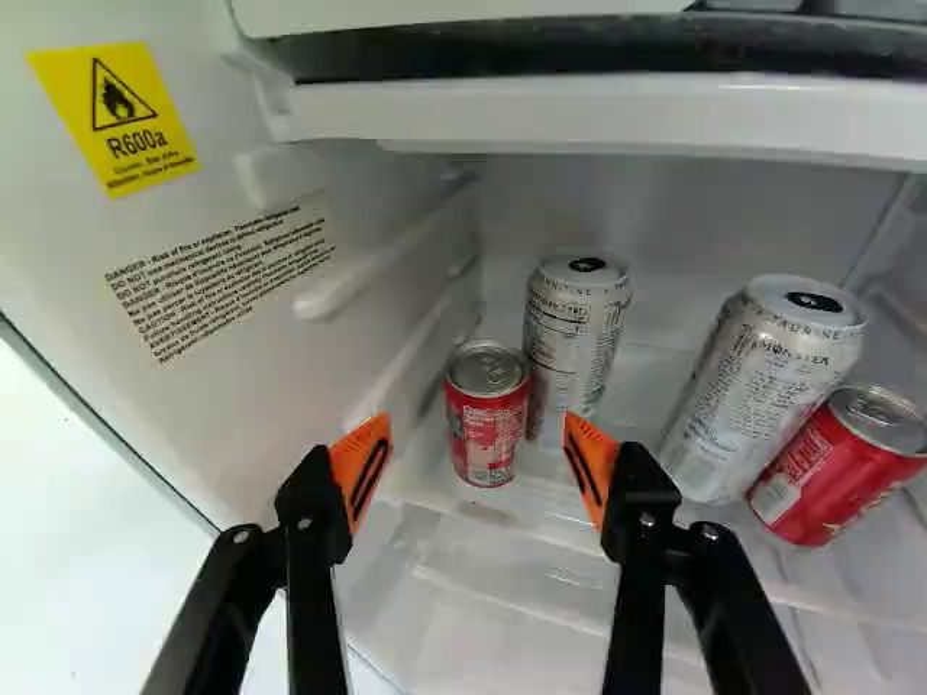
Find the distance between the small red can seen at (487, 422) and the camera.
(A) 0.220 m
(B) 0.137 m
(A) 0.220 m

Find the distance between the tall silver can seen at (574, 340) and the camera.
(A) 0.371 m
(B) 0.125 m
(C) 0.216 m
(C) 0.216 m

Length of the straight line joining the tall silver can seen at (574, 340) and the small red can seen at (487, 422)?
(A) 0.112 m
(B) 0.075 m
(B) 0.075 m

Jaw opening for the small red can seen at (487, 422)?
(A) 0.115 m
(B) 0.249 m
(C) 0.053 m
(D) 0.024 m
(C) 0.053 m

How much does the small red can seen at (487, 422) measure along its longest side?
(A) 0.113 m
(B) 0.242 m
(A) 0.113 m

